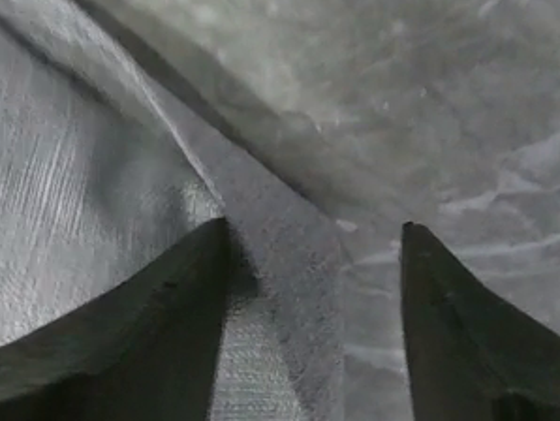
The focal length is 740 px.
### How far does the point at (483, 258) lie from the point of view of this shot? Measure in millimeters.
174

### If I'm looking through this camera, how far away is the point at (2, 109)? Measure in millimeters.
143

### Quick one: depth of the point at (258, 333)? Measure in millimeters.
150

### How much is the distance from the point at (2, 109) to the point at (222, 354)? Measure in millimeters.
64

